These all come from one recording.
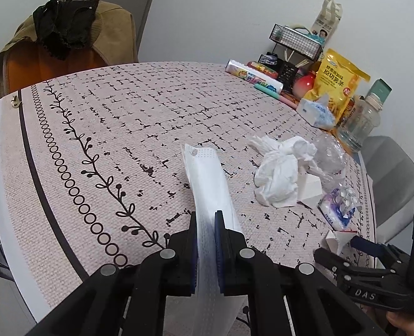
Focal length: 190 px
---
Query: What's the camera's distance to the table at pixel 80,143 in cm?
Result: approximately 18.3 cm
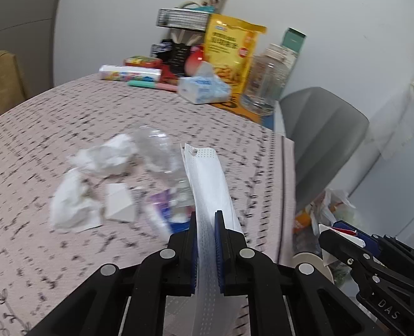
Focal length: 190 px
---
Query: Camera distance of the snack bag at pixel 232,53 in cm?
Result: approximately 58.5 cm
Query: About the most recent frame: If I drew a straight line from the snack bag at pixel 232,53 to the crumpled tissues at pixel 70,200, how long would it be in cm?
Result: approximately 65.3 cm
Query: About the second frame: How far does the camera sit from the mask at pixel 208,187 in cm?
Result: approximately 14.1 cm
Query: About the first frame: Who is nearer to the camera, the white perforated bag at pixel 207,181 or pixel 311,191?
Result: the white perforated bag at pixel 207,181
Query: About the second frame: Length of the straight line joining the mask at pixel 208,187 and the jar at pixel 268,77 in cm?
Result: approximately 49.7 cm
